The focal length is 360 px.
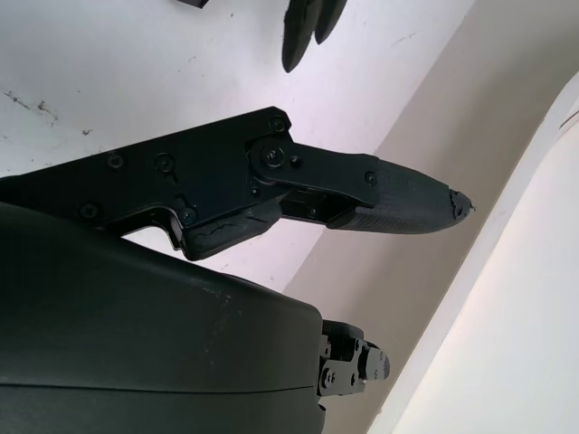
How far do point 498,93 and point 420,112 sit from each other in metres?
0.280

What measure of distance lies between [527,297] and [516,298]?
30 mm

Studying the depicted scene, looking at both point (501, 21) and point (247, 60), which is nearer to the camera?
point (247, 60)

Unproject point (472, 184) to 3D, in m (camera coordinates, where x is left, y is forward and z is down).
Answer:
(-0.489, 0.986, -0.092)

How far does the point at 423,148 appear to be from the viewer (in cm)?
95.2

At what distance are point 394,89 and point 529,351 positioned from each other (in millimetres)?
730

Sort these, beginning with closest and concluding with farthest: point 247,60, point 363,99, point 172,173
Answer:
point 172,173, point 247,60, point 363,99

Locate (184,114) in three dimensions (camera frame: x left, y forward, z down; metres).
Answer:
(0.093, 0.292, -0.085)

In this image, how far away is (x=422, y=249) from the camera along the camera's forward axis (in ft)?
3.055

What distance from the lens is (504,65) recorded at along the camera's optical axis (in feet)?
3.147

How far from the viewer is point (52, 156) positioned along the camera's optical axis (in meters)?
0.222

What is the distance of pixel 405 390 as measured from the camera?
2.771 ft

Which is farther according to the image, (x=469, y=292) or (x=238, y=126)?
(x=469, y=292)

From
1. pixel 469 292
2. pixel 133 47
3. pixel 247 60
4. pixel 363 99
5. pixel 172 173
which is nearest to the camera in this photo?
pixel 172 173

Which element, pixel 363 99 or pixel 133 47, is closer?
pixel 133 47

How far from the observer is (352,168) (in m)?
0.091

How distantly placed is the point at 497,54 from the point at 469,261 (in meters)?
0.560

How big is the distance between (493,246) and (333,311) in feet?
1.407

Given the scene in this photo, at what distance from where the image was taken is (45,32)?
18.9cm

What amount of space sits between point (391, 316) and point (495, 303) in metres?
0.270

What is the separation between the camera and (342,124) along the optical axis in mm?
583

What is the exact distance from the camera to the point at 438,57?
0.863 meters

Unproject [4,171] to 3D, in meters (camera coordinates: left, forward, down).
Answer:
(0.170, 0.205, -0.027)
